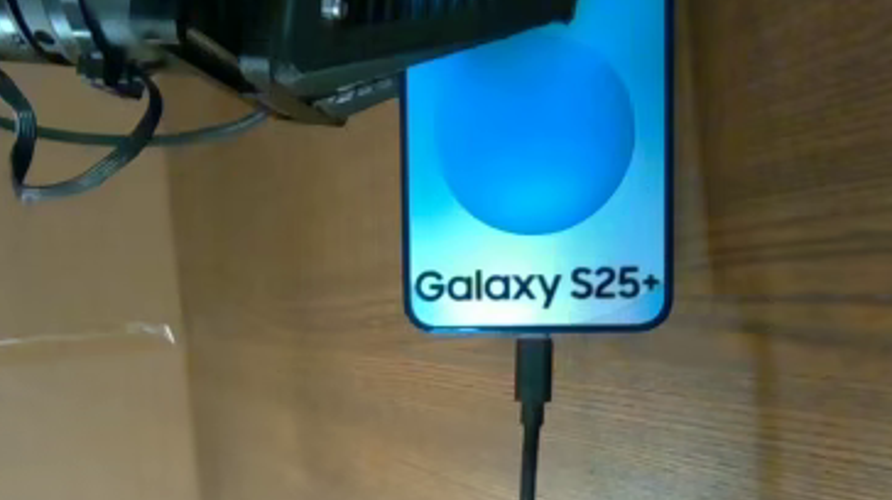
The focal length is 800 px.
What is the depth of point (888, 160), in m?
0.175
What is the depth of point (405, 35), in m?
0.209
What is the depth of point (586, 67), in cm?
22.0
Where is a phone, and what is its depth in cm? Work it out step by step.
Position in the image: (540, 111)
Endpoints: (403, 117), (672, 117)
Span in the image = 672 - 403 = 269 px
True span ≈ 7.5 cm
Depth = focal length * true span / span in the image = 800 * 7.5 / 269 = 22.3 cm
